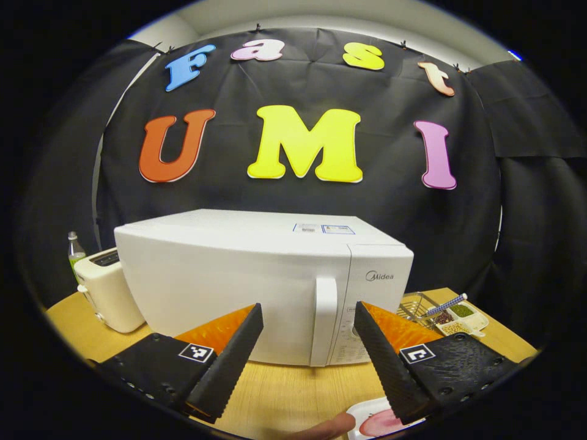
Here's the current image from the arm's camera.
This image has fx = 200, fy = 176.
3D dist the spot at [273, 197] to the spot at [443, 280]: 70.0 centimetres
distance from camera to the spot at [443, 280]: 54.4 centimetres
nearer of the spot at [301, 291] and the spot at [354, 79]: The spot at [301, 291]
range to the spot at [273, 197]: 54.7 centimetres
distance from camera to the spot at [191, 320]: 19.7 centimetres
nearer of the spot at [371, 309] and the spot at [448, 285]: The spot at [371, 309]
